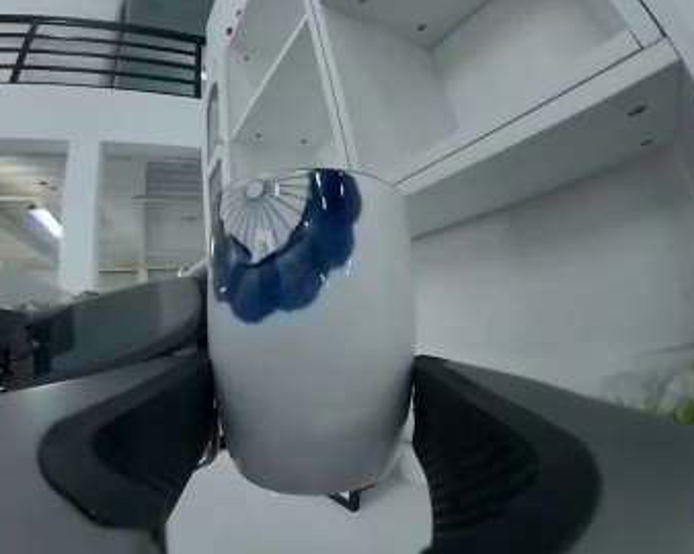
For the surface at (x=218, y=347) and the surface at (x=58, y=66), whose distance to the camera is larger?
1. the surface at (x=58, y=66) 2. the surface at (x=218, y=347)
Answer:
1.
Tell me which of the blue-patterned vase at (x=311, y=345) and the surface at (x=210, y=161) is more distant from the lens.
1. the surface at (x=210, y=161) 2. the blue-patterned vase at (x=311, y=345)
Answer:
1.
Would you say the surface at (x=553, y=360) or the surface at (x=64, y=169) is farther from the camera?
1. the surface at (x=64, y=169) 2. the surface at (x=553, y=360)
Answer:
1.
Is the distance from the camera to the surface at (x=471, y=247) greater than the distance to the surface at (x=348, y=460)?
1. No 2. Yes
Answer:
2.
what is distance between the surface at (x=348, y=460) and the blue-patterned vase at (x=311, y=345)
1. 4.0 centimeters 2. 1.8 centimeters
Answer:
1.
